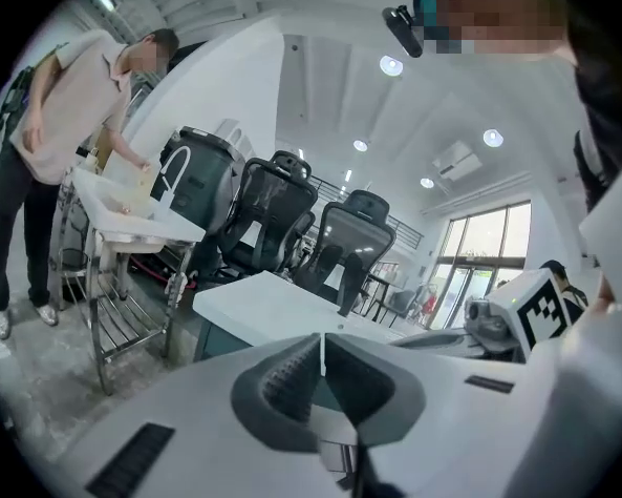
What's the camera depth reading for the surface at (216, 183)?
Approximately 94.6 cm.
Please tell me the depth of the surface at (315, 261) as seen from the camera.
Maybe 108.8 cm.
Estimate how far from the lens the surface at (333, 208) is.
Depth: 101.7 cm.
